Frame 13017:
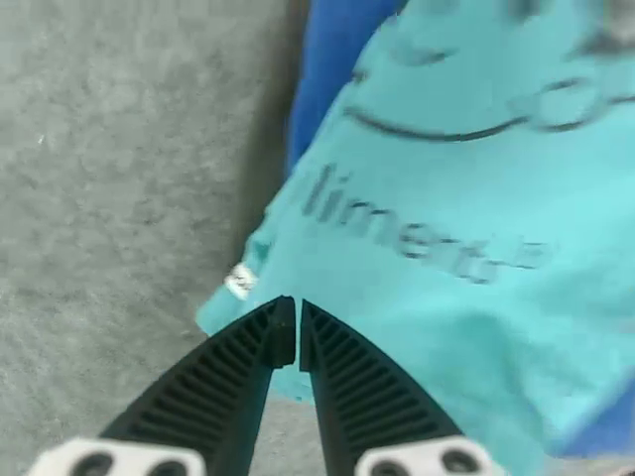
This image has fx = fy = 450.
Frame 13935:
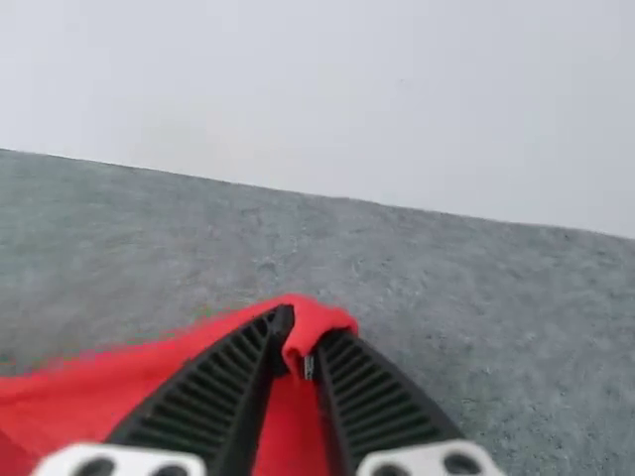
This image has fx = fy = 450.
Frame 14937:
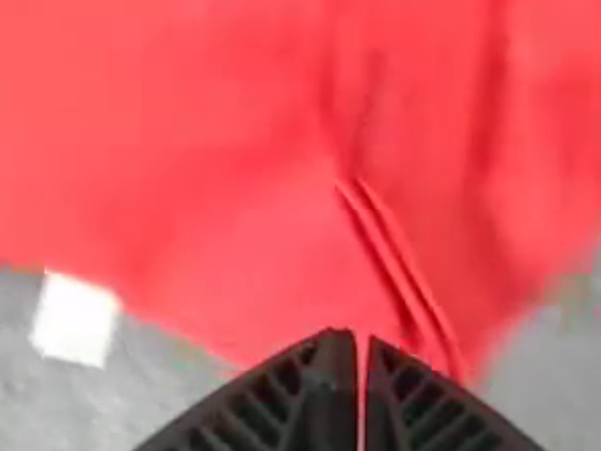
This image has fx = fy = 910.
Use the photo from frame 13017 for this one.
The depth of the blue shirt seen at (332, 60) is 15.7cm.
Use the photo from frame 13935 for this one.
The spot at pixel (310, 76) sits 35.5cm from the camera.
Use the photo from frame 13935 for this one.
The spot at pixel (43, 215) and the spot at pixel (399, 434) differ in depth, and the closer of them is the spot at pixel (399, 434).
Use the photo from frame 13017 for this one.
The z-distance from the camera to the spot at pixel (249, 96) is 19.3cm.
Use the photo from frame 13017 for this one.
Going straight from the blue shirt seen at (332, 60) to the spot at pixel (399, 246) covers 7.2cm.
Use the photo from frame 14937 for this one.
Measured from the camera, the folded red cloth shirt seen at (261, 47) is 21.5cm away.
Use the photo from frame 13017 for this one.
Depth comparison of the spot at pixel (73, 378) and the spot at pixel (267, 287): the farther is the spot at pixel (73, 378).
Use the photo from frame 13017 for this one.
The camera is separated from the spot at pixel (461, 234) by 17.0cm.
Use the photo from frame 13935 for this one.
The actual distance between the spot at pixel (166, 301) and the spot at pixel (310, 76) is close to 20.6cm.
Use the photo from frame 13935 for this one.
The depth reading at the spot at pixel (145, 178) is 40.7cm.
